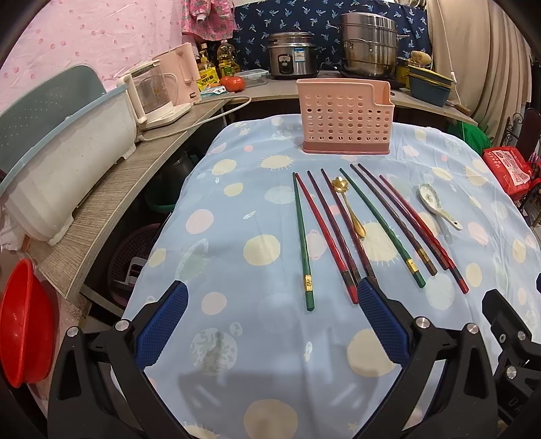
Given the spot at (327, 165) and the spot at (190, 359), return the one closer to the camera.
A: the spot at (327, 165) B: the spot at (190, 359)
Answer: B
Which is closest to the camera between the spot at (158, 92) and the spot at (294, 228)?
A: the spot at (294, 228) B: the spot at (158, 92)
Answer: A
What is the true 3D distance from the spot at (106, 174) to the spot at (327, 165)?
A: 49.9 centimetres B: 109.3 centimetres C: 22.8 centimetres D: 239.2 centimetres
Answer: A
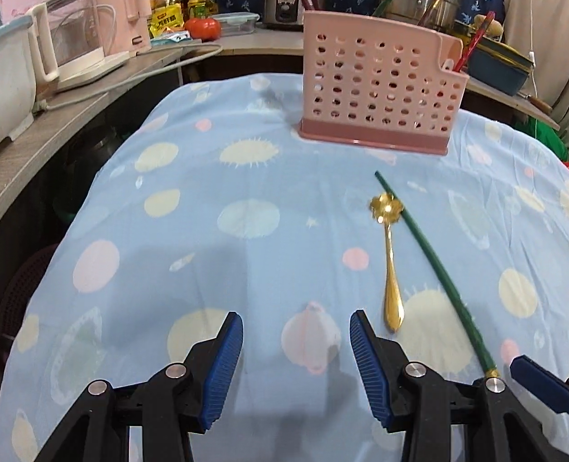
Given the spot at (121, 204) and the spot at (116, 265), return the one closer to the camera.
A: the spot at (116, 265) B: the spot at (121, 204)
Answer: A
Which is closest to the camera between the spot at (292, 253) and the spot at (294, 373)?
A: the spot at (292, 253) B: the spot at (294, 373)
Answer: B
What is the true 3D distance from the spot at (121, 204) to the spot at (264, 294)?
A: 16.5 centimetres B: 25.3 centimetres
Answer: A
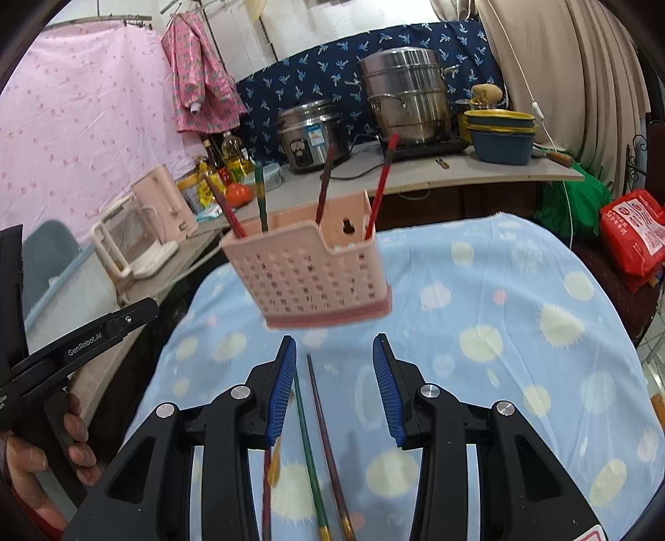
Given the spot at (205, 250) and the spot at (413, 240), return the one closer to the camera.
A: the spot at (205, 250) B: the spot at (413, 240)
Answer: B
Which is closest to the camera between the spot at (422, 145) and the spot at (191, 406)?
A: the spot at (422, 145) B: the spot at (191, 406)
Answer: B
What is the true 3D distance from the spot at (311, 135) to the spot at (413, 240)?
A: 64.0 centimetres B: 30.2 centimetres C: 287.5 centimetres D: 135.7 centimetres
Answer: A
